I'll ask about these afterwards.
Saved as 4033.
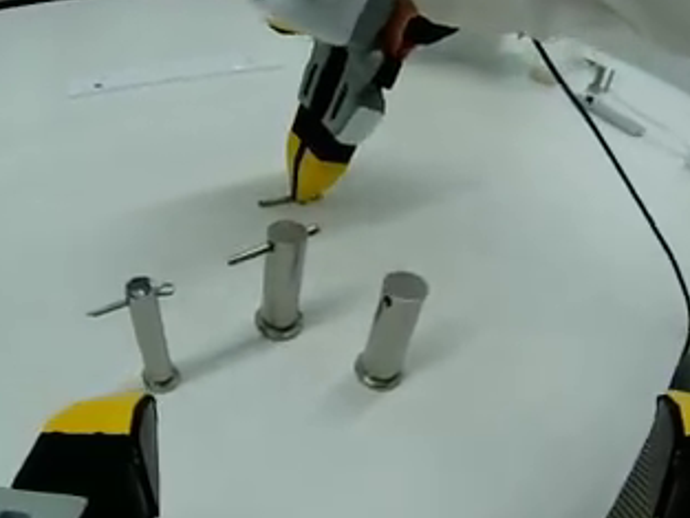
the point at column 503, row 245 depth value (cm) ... 35.7
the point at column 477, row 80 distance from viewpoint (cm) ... 72.9
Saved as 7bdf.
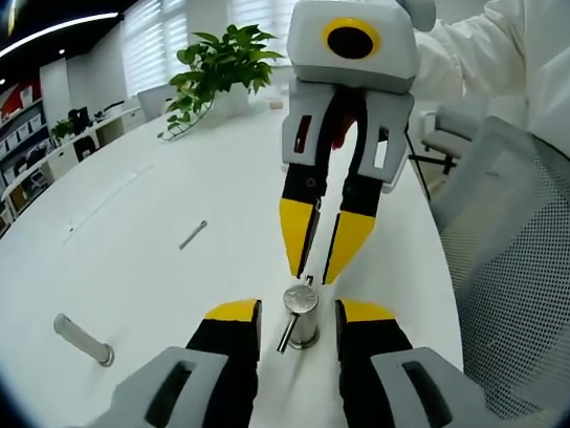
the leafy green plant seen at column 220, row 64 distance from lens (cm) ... 58.6
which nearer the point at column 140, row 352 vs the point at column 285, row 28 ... point at column 140, row 352
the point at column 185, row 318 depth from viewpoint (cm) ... 17.1
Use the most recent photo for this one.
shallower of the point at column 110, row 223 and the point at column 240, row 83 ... point at column 110, row 223
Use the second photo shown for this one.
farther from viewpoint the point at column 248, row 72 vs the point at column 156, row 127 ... point at column 156, row 127
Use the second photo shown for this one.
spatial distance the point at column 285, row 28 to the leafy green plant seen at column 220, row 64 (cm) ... 181.0
